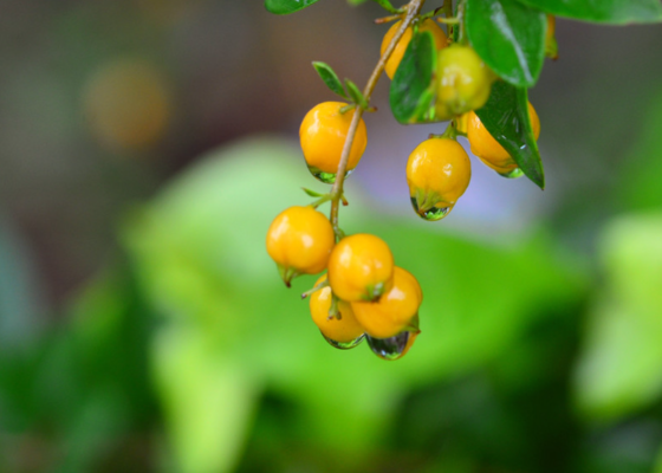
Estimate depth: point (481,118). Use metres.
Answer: 0.137
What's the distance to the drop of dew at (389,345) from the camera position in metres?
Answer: 0.140
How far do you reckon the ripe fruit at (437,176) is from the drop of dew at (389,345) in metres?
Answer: 0.024
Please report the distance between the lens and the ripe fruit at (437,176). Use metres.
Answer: 0.140
